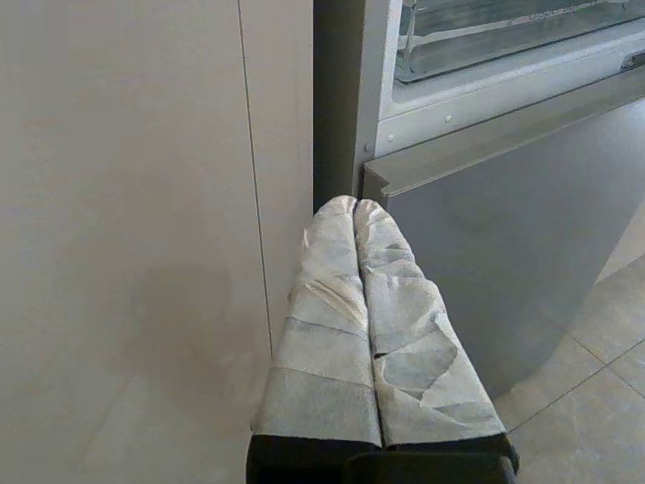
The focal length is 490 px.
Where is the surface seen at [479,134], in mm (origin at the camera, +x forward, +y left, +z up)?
(555, -176, 121)

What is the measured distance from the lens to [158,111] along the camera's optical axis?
35.6 centimetres

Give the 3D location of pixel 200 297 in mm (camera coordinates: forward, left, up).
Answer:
(506, 127, -58)

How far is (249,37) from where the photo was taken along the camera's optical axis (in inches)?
14.41

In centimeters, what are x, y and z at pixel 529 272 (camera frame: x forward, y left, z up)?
(79.6, -33.4, -4.9)

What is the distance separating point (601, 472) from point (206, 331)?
95.3 cm

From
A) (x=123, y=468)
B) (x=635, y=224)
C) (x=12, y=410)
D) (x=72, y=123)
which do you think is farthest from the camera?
(x=635, y=224)

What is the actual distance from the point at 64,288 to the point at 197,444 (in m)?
0.384

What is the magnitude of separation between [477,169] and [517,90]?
131mm

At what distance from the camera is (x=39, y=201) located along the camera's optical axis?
34.5cm

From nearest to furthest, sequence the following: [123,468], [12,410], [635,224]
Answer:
[12,410] < [123,468] < [635,224]

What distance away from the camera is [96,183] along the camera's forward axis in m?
0.361

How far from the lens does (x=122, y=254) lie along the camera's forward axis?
41.5cm

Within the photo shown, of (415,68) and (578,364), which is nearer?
(415,68)

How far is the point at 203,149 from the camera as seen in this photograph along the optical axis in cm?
39.9

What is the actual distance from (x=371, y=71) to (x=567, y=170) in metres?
0.351

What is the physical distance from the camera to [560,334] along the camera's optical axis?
112.4 cm

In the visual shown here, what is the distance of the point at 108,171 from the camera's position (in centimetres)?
36.2

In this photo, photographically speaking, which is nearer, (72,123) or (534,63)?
(72,123)

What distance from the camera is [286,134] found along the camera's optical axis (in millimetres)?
450

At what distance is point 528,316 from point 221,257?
2.211 feet

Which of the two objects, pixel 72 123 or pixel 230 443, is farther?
pixel 230 443

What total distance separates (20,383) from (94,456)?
0.180 metres
